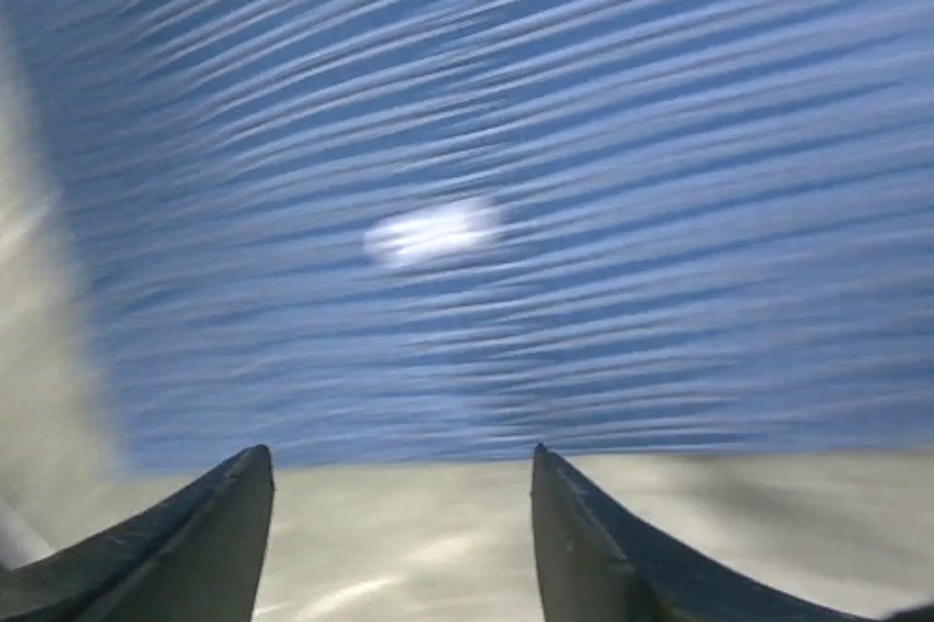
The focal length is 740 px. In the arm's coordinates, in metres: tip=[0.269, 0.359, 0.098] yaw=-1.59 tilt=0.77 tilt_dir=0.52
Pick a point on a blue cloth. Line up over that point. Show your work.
Blue cloth: pixel (718, 146)
Going straight down, the gripper lands at: (531, 380)
Gap right in the image ≈ 0.048 m
Gap up in the image ≈ 0.066 m
Image right, in the arm's axes = (cos(yaw), sin(yaw)) = (cos(-1.59), sin(-1.59)) = (-0.019, -1.000)
Image up, in the arm's axes = (-sin(yaw), cos(yaw)) = (1.000, -0.019)
Move = gap right * image right + gap up * image up = 0.048 * (-0.019, -1.000) + 0.066 * (1.000, -0.019) = (0.065, -0.049) m
Goal = tip + move = (0.269, 0.359) + (0.065, -0.049) = (0.334, 0.310) m
Length of the move = sqrt(0.065^2 + (-0.049)^2) = 0.081 m
Lined up before moving (within 0.02 m)? 0.081 >= 0.02, so no
